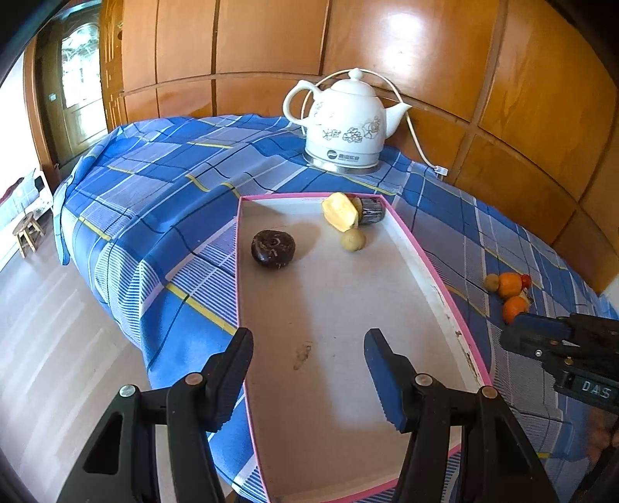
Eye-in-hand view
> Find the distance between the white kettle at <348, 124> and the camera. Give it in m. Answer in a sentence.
The z-distance from the camera to the white kettle at <348, 124> is 0.336 metres.
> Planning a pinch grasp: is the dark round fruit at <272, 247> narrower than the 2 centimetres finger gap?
No
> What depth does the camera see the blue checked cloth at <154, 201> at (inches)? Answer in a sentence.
Measured from the camera, the blue checked cloth at <154, 201> is 11.0 inches away.
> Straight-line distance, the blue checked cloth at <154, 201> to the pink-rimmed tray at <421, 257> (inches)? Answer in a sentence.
The pink-rimmed tray at <421, 257> lies at a distance from the blue checked cloth at <154, 201> of about 13.9 inches.
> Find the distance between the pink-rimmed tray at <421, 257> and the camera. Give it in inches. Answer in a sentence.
The distance from the camera to the pink-rimmed tray at <421, 257> is 9.2 inches.
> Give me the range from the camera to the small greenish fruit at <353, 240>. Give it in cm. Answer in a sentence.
The camera is separated from the small greenish fruit at <353, 240> by 24.8 centimetres.
